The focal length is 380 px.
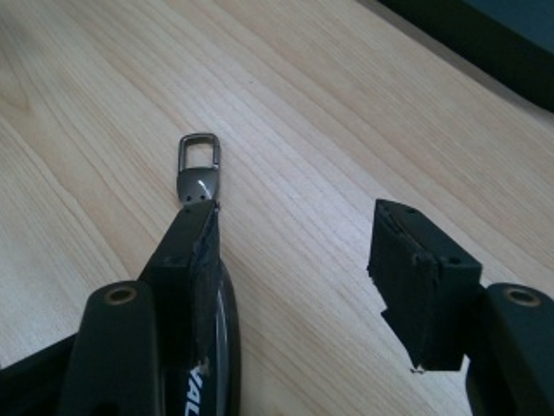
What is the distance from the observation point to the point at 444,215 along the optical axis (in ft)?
0.609

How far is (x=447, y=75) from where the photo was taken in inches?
8.36

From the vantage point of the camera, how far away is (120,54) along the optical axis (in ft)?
0.731

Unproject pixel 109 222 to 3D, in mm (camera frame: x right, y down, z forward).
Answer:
(-85, 7, 187)

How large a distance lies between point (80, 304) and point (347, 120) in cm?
16.3

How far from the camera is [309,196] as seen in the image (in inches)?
7.49

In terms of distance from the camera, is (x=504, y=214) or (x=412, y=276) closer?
(x=412, y=276)

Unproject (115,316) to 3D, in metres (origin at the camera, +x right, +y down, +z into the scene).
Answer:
(-0.028, 0.019, 0.063)

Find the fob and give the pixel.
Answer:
(199,182)

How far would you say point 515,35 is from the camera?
0.186m

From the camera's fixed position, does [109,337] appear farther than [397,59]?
No

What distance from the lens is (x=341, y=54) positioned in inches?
8.62

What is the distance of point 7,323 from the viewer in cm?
17.2

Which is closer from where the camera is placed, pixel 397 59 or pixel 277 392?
pixel 277 392

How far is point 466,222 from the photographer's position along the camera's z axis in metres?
0.184

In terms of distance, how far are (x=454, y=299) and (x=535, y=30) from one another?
0.221m

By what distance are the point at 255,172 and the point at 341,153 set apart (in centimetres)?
4.6

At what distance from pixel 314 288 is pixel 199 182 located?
2.93 inches
